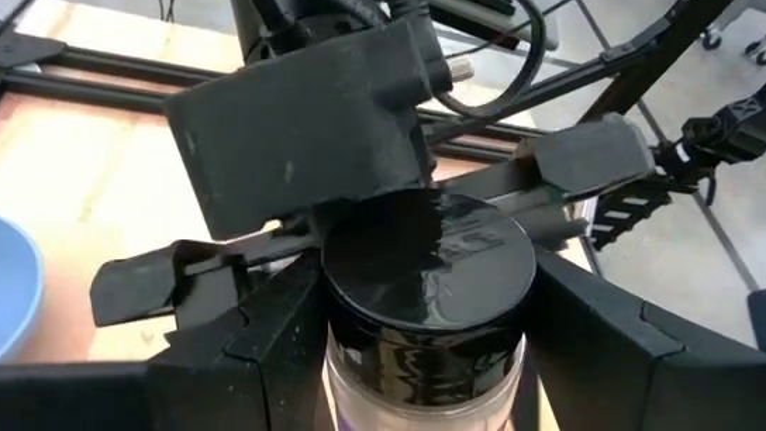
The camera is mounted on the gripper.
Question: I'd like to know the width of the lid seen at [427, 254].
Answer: I'd put it at 3.6 cm.

